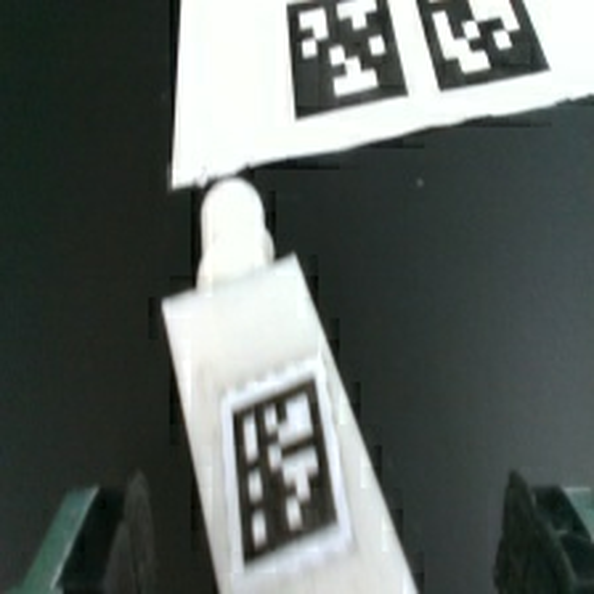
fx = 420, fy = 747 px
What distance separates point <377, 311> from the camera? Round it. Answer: 0.14 metres
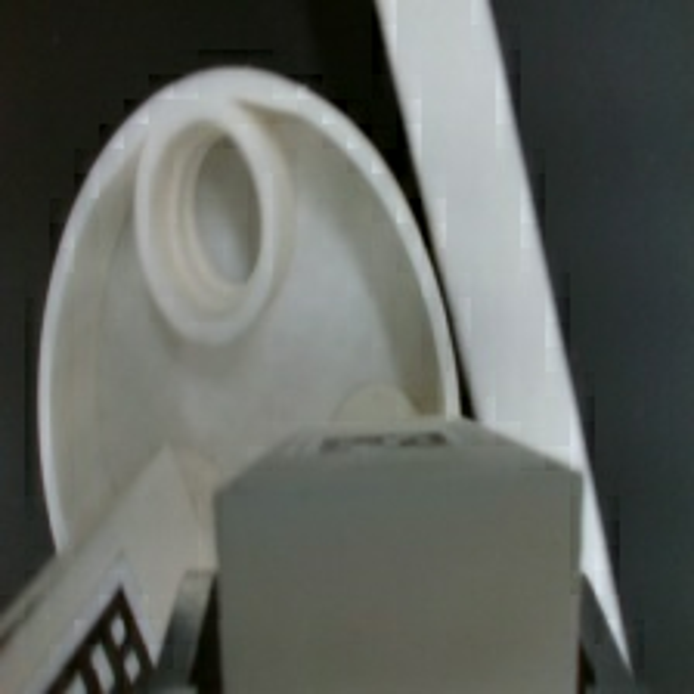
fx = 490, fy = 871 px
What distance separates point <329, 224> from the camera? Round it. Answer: 0.13 metres
